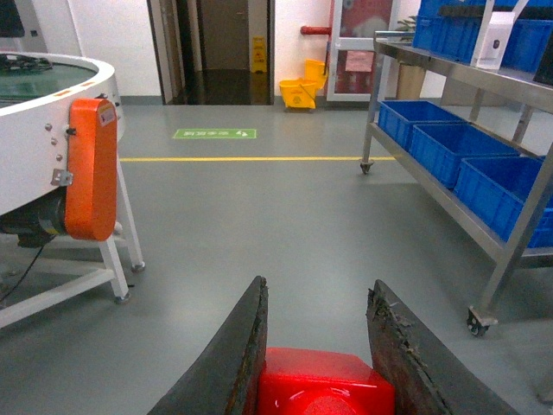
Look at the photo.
**Question:** How much further away from here is the surface at (x=27, y=125) than the surface at (x=207, y=391) in mm? Return JSON.
**Answer:** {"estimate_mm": 845}

**Question:** With the surface at (x=462, y=389) as zero, what's the depth of the surface at (x=466, y=55) in mm? Return JSON.
**Answer:** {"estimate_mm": 1470}

**Question:** The surface at (x=462, y=389) and the surface at (x=27, y=125): distance in mm? Return JSON.
**Answer:** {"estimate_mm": 1127}

**Question:** State how much farther from the camera the surface at (x=65, y=156) is than the surface at (x=436, y=350). [mm] Return JSON.
**Answer:** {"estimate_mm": 963}

**Question:** Camera distance of the surface at (x=390, y=394) in mm? Return JSON.
**Answer:** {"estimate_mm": 83}

**Question:** Any idea how far the surface at (x=436, y=350) is from the surface at (x=390, y=394) in mm? Return JSON.
**Answer:** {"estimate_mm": 19}

**Question:** Calculate the distance from the surface at (x=65, y=156) to the surface at (x=466, y=55). [mm] Return JSON.
**Answer:** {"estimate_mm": 1640}

